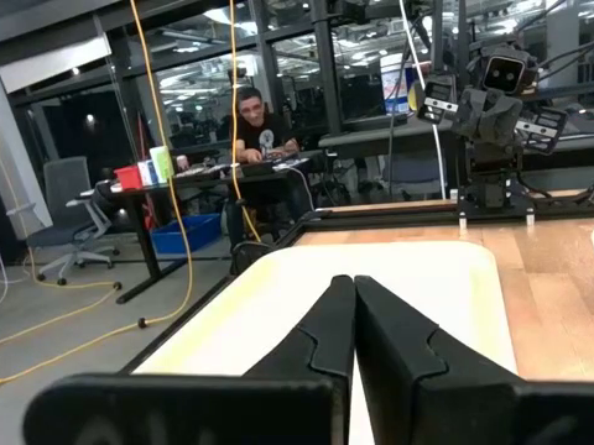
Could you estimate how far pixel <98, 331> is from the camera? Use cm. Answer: Estimated at 258.4 centimeters.
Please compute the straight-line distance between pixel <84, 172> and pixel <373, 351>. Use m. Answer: Roughly 4.403 meters in a straight line.
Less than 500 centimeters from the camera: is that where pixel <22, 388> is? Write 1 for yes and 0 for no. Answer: 1
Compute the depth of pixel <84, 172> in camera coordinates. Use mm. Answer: It's 3924 millimeters away.
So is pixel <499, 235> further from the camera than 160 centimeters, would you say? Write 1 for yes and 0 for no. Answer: 0
